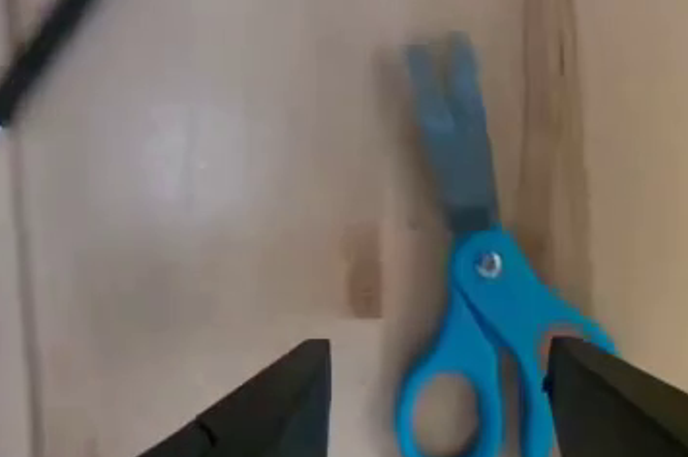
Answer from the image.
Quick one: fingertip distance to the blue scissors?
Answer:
~5.3 cm.
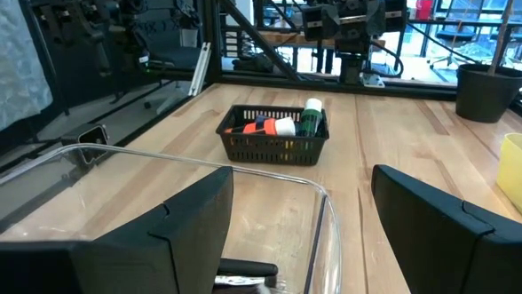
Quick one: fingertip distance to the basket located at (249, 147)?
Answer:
~30.4 cm.
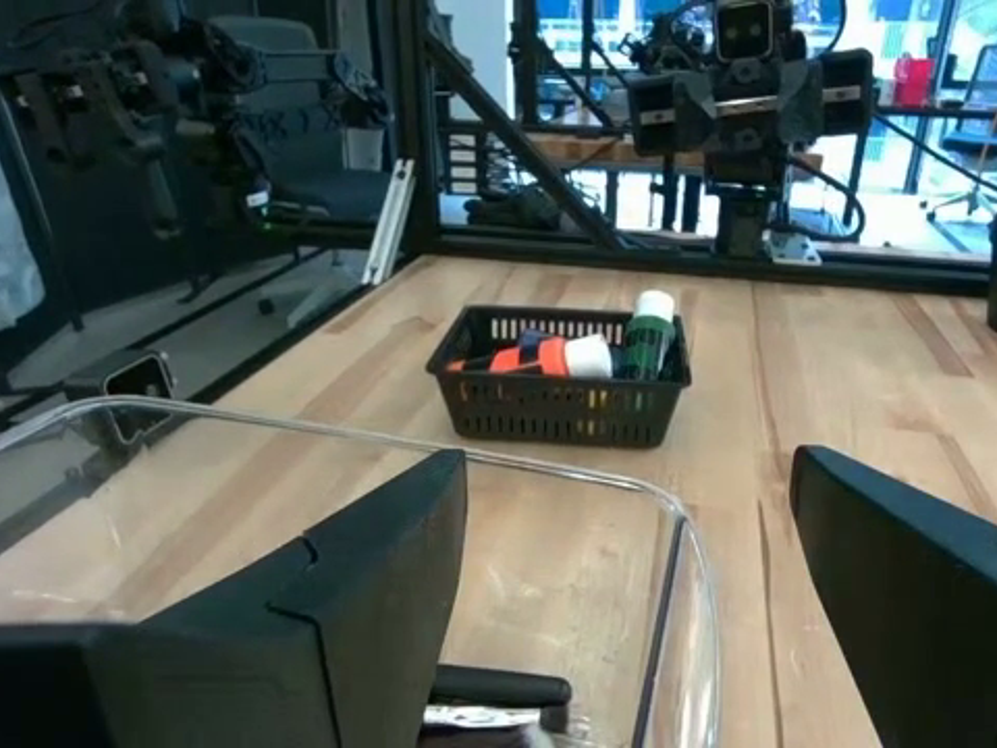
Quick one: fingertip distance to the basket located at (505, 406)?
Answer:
~30.4 cm.
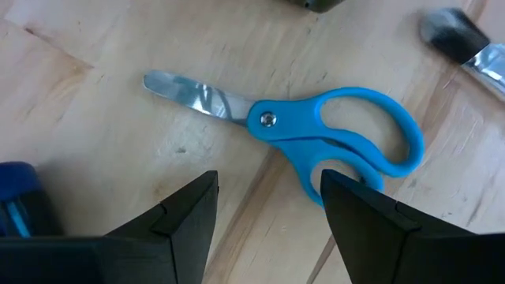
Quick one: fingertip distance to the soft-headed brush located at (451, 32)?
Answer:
~10.5 cm.
